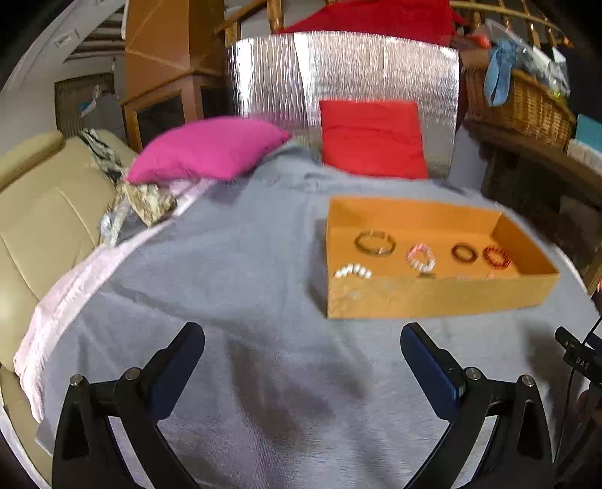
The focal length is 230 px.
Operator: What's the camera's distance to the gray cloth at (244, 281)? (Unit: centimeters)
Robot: about 30.3 cm
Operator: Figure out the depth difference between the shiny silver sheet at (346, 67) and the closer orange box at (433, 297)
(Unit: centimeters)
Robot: about 47.0 cm
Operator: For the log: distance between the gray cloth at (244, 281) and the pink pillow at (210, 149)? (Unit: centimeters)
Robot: about 31.6 cm
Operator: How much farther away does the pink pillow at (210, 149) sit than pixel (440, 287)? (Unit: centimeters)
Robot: about 22.4 cm
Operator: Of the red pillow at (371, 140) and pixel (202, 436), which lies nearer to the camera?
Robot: pixel (202, 436)
